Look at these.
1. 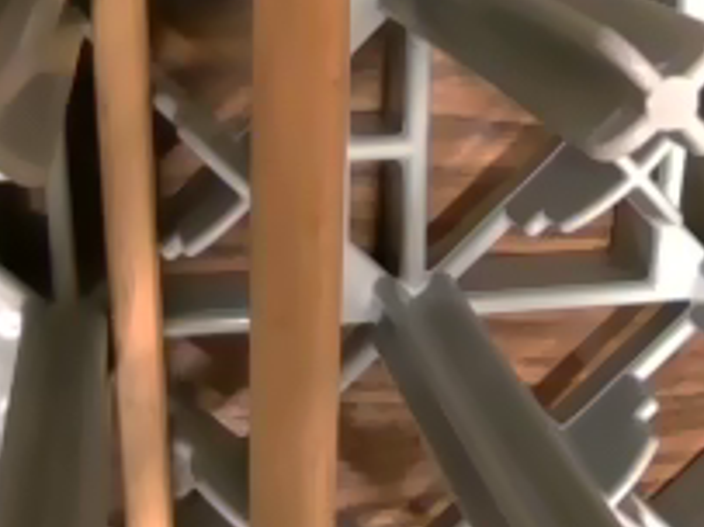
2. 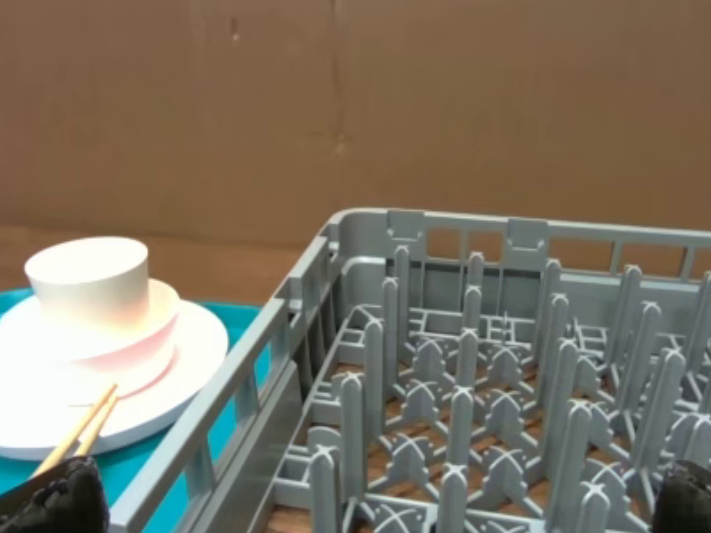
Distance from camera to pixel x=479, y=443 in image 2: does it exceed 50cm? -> nope
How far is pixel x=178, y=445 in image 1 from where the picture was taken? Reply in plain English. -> In camera coordinates, pixel x=178, y=445 in image 1 has a depth of 17.1cm.
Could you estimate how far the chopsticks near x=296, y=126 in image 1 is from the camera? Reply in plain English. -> The camera is separated from the chopsticks near x=296, y=126 in image 1 by 8.1cm.
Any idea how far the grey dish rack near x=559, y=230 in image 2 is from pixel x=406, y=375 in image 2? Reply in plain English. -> The straight-line distance between the grey dish rack near x=559, y=230 in image 2 and pixel x=406, y=375 in image 2 is 15.2cm.
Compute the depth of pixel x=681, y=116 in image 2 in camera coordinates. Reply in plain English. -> The z-distance from the camera to pixel x=681, y=116 in image 2 is 51.5cm.
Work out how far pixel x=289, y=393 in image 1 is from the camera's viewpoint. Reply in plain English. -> Relative to the camera, pixel x=289, y=393 in image 1 sits at a depth of 8.5cm.
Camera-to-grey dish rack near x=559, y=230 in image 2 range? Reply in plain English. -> The grey dish rack near x=559, y=230 in image 2 appears at a camera distance of 41.1cm.
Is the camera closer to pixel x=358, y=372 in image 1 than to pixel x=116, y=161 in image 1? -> nope
